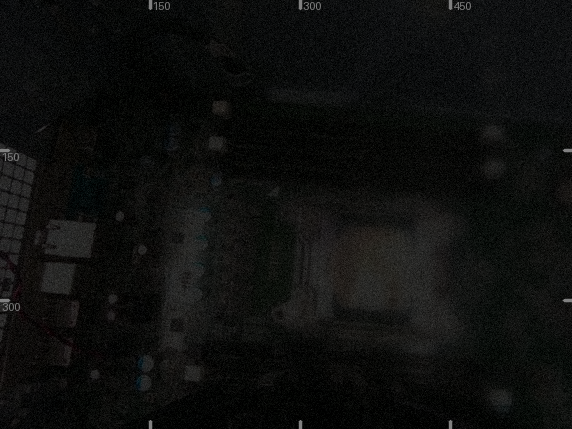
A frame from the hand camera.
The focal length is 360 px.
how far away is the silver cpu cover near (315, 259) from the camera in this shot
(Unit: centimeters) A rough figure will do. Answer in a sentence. I'd say 19 cm.
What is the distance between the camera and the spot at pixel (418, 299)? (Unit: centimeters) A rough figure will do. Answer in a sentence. I'd estimate 18 cm.
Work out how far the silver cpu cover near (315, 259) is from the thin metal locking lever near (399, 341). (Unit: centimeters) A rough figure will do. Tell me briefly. Around 6 cm, point to point.
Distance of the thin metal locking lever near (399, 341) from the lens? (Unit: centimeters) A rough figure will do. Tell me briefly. Looks like 18 cm.
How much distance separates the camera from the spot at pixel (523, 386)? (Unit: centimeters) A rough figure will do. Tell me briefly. 18 cm or so.
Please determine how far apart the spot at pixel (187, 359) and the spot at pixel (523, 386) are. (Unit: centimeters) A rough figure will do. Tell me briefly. Just about 18 cm.
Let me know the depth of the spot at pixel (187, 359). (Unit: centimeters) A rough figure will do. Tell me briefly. 18 cm.
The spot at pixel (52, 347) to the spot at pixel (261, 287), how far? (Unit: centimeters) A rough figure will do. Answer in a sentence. I'd say 10 cm.
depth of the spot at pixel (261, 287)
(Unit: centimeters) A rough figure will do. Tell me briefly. Estimated at 19 cm.
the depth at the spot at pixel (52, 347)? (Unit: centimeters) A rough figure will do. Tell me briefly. Maybe 17 cm.
